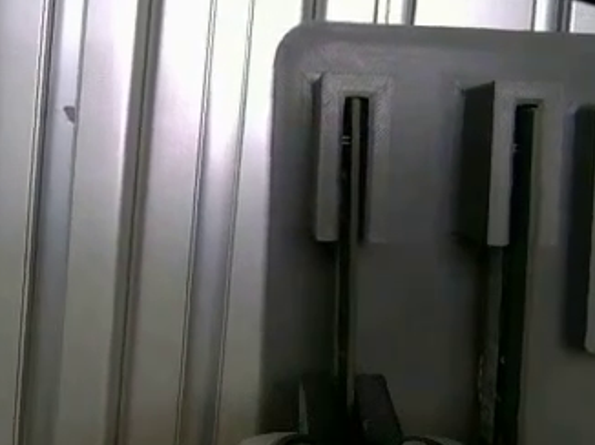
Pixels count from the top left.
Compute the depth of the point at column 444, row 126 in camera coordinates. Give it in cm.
Approx. 17.2 centimeters
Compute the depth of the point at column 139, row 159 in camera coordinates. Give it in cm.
Approx. 17.6 centimeters
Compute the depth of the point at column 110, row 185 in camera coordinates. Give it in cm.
Approx. 17.6 centimeters
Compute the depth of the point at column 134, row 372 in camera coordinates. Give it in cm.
Approx. 18.0 centimeters
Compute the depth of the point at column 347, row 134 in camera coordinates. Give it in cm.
Approx. 15.2 centimeters
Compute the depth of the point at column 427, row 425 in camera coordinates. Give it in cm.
Approx. 17.7 centimeters
